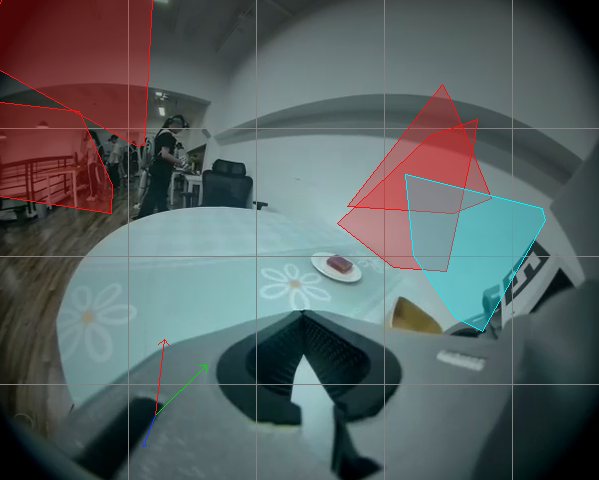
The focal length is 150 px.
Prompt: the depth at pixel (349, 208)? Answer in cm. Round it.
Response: Approximately 82 cm.

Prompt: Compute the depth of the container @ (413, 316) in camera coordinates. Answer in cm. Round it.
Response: Approximately 25 cm.

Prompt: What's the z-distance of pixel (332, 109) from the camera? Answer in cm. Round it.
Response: Approximately 77 cm.

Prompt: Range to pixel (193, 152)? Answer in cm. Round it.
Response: Approximately 348 cm.

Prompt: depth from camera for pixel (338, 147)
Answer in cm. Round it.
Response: Approximately 83 cm.

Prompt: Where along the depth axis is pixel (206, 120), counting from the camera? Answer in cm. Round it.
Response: Approximately 194 cm.

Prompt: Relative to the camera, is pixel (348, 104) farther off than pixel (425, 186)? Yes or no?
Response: Yes.

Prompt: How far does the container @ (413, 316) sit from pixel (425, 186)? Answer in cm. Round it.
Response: Approximately 61 cm.

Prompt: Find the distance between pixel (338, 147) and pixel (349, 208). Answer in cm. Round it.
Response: Approximately 39 cm.

